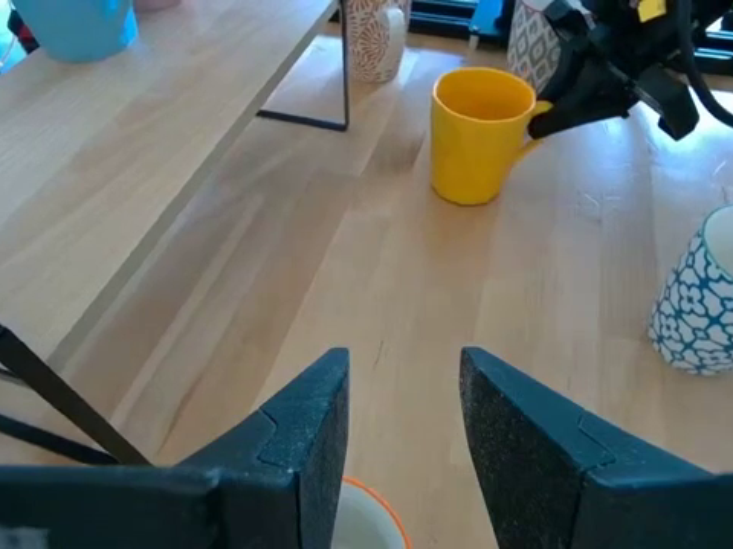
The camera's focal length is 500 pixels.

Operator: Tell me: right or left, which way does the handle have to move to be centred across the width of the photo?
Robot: left
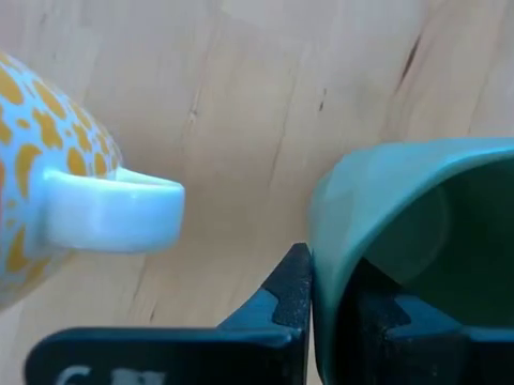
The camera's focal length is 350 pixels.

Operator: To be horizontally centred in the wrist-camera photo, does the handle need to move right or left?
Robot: right
